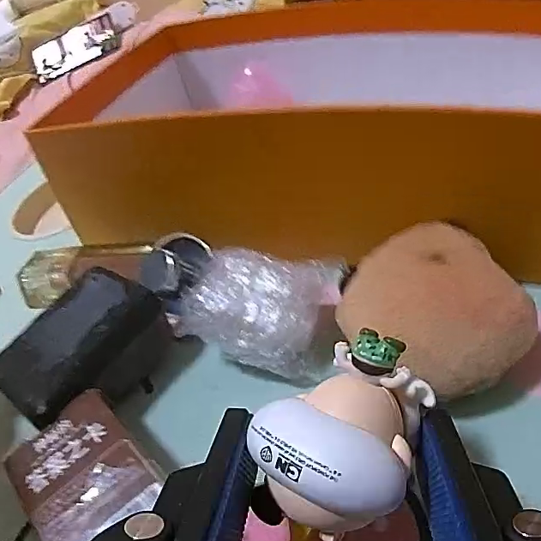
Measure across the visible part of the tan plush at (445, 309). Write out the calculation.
Physical span ~ 5.3 cm
Edge pixels: (364, 257), (519, 358)
Span in pixels = sqrt((519 - 364)**2 + (358 - 257)**2) = 185 px
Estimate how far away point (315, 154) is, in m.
0.156
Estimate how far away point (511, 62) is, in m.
0.227
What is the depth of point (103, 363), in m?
0.149
